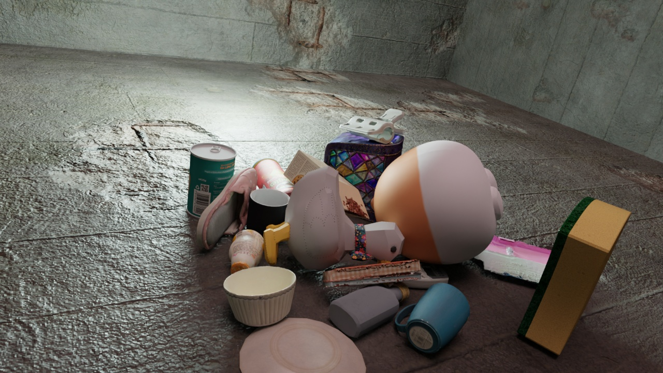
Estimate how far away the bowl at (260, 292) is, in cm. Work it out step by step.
Endpoints: (223, 287), (295, 287)
Real span ≈ 11.6 cm
Apparent span = 295 − 223 = 72 px
Focal length ≈ 480 px
Distance from the camera = focal length × real span / apparent span = 480 × 11.6 / 72 = 77.3 cm
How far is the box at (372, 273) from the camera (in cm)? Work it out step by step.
Endpoints: (322, 279), (420, 269)
Real span ≈ 17.9 cm
Apparent span = √((420 − 322)² + (279 − 269)²) = 99 px
Distance from the camera = focal length × real span / apparent span = 480 × 17.9 / 99 = 86.8 cm
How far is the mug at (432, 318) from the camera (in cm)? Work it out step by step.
Endpoints: (409, 342), (463, 293)
Real span ≈ 12.3 cm
Apparent span = √((463 − 409)² + (342 − 293)²) = 73 px
Distance from the camera = focal length × real span / apparent span = 480 × 12.3 / 73 = 80.9 cm
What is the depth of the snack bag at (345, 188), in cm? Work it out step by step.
Endpoints: (283, 172), (369, 216)
Real span ≈ 21.6 cm
Apparent span = √((369 − 283)² + (216 − 172)²) = 97 px
Distance from the camera = focal length × real span / apparent span = 480 × 21.6 / 97 = 106.9 cm
